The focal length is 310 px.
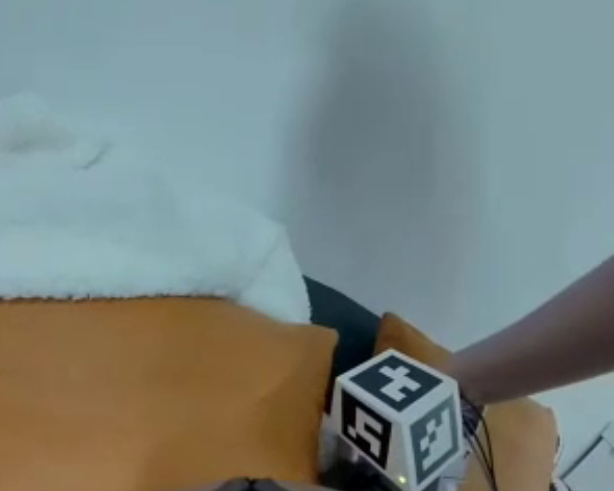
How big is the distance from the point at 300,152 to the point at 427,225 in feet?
0.722

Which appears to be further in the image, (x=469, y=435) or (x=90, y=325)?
(x=469, y=435)

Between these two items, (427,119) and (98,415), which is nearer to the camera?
(98,415)

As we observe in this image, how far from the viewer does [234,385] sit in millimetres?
216

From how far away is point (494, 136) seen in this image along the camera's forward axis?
1.590ft

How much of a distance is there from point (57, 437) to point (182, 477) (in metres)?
0.080

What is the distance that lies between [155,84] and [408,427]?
431 mm

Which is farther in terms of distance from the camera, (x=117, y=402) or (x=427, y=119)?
(x=427, y=119)

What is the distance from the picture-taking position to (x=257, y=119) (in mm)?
387

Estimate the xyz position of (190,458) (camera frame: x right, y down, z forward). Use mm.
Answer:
(-70, 133, 157)

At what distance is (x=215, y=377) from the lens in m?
0.207

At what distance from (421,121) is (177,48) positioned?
325mm

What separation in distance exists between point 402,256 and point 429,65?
0.905ft

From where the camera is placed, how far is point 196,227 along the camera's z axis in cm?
28.3

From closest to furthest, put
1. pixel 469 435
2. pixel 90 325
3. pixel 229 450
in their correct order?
pixel 90 325
pixel 229 450
pixel 469 435

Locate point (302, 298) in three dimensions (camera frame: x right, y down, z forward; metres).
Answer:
(-0.004, 0.061, 0.364)

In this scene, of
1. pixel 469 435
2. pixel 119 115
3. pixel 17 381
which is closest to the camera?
pixel 17 381

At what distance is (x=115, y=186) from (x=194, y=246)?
3.66 inches

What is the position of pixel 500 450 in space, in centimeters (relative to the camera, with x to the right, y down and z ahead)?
(29.6, 27.2, 37.1)

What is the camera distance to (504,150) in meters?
0.494

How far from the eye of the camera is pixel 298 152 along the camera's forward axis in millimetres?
411

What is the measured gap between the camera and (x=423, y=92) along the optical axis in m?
0.441

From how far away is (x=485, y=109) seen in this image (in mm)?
471
